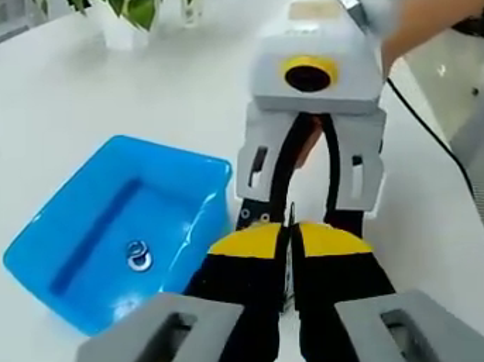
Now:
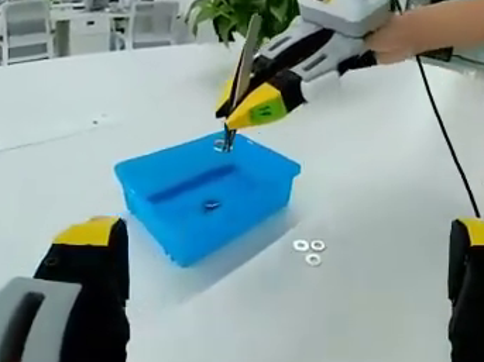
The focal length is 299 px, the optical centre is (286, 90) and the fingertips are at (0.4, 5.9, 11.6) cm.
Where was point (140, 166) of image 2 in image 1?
[33, 239]
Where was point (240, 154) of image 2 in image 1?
[142, 161]
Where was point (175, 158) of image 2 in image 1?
[71, 200]
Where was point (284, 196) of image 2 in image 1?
[223, 209]
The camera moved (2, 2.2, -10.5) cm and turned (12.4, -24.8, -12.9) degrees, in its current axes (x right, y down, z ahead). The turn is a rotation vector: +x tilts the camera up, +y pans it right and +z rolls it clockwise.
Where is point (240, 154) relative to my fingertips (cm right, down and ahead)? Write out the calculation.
Match in image 1: (142, 161)
Lens distortion: significant, but it mostly cancels in the depth
With the camera's turn undone = (142, 161) rotated by (-12.4, 24.8, 12.9) degrees = (258, 203)
Shift in y = 203 − 154 = 49 px
Pixels from centre = 203 − 90 = 113 px
Depth = (focal length × move down − pixels from centre × move ahead) / shift = (299 × 2.2 − 113 × (-10.5)) / 49 = (657.8 − (-1186.5)) / 49 = 1844.3 / 49 = 37.6 cm
Right of the camera ≈ -6.0 cm
Down from the camera ≈ 8.3 cm
From the fingertips = (right, down, depth) − fingertips = (-6.0, 8.3, 37.6) − (0.4, 5.9, 11.6) = (-6.4, 2.4, 26.0) cm
Between the fingers? no
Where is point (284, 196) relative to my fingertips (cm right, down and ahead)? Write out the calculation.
Match in image 1: (223, 209)
Lens distortion: significant, but it mostly cancels in the depth
With the camera's turn undone = (223, 209) rotated by (-12.4, 24.8, 12.9) degrees = (318, 285)
Shift in y = 285 − 196 = 89 px
Pixels from centre = 285 − 90 = 195 px
Depth = (focal length × move down − pixels from centre × move ahead) / shift = (299 × 2.2 − 195 × (-10.5)) / 89 = (657.8 − (-2047.5)) / 89 = 2705.3 / 89 = 30.4 cm
Right of the camera ≈ -0.3 cm
Down from the camera ≈ 11.4 cm
From the fingertips = (right, down, depth) − fingertips = (-0.3, 11.4, 30.4) − (0.4, 5.9, 11.6) = (-0.7, 5.5, 18.8) cm
Between the fingers? no
